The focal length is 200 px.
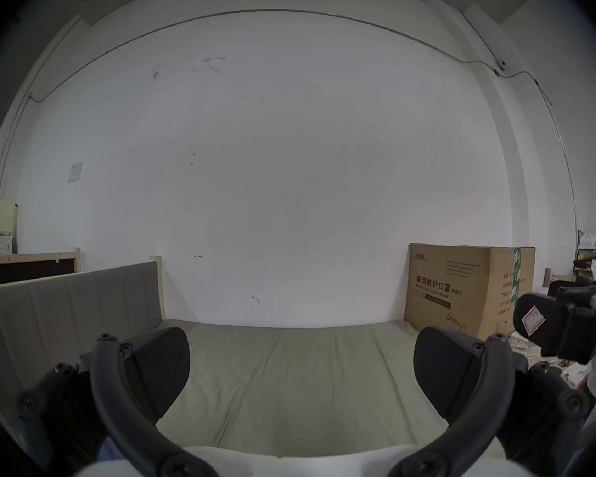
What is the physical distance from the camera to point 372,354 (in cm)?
75.4

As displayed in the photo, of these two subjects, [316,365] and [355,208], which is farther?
[355,208]

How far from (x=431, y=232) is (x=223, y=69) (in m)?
1.828

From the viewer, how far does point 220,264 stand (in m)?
1.054

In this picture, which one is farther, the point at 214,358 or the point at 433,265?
the point at 433,265

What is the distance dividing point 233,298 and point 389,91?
1.726 meters

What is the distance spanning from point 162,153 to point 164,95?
524 mm

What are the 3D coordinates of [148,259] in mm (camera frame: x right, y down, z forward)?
(-920, 131, 1021)

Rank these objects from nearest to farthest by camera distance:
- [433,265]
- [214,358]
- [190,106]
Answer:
1. [214,358]
2. [433,265]
3. [190,106]

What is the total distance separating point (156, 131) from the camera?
1018 millimetres

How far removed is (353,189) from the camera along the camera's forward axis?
3.598 feet

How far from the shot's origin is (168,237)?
3.384ft

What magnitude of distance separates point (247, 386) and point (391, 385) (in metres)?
0.494

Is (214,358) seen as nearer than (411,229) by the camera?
Yes

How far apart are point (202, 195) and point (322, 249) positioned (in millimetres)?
739

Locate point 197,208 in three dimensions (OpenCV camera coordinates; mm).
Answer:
(-568, -170, 1043)

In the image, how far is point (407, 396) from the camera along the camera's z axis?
1.495 ft

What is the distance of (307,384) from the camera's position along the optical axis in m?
0.576

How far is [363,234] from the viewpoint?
3.615 ft

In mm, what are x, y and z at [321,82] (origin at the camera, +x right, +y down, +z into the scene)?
(156, -1050, 1081)

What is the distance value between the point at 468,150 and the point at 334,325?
167.5cm

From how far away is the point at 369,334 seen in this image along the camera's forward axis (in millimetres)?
955

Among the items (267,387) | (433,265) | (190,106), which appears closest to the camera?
(267,387)
